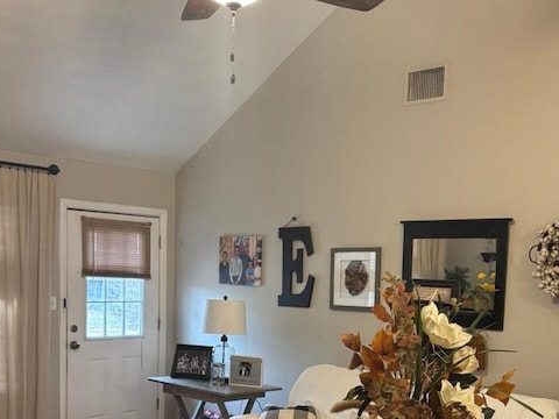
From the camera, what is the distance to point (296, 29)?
14.6 ft

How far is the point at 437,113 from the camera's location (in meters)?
3.72

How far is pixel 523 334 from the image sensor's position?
3.26m

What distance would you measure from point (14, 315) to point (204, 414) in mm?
1576

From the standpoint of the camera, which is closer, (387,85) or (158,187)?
(387,85)

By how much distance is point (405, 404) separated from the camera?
1339mm

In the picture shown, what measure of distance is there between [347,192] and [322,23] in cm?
128

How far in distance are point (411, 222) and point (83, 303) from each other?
8.93 feet

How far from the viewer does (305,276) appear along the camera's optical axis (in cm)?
440

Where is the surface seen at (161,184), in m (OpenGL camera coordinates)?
(-1.06, 0.22, -5.47)

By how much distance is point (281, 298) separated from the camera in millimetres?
4528

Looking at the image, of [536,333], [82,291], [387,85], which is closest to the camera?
[536,333]

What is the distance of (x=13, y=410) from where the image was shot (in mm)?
4354

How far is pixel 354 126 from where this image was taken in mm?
4155

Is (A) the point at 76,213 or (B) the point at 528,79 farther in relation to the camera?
(A) the point at 76,213

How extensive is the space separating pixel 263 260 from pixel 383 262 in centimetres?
112

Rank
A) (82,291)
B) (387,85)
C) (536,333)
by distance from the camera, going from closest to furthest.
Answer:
1. (536,333)
2. (387,85)
3. (82,291)

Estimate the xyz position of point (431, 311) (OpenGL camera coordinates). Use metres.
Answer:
(0.36, -0.24, -1.40)

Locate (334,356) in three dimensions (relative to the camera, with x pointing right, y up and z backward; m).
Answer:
(0.38, -1.02, -4.15)

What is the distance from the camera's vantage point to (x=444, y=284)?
11.6 ft

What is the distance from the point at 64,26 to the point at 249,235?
201cm

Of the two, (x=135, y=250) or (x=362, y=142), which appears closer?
(x=362, y=142)

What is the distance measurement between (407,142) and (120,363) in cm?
300
